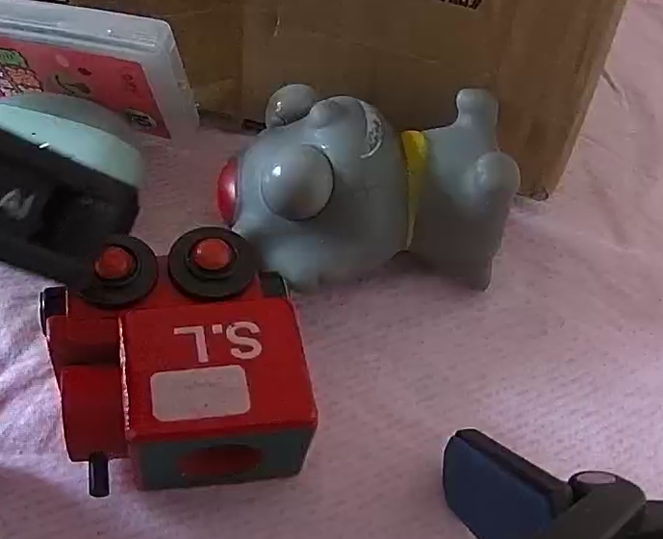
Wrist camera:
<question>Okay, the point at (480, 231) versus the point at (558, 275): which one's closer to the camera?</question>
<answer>the point at (480, 231)</answer>
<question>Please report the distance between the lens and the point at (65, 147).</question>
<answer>6.9 in</answer>
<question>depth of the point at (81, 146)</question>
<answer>7.0 in</answer>
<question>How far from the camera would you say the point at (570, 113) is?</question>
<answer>7.2 in</answer>
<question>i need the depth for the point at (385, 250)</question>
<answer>6.8 in</answer>
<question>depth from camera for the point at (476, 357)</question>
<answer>7.1 in</answer>
